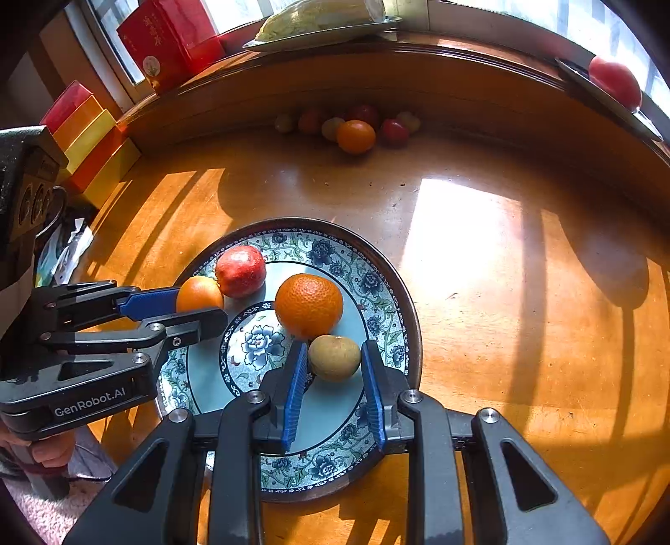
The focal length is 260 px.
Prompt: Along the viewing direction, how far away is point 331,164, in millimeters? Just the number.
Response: 220

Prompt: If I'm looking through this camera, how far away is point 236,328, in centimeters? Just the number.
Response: 15.9

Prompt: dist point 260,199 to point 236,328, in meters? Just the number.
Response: 0.119

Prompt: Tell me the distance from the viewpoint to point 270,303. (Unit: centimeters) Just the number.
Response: 16.3

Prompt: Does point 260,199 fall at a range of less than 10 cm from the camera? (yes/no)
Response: no

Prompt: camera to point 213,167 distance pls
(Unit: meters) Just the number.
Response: 0.264

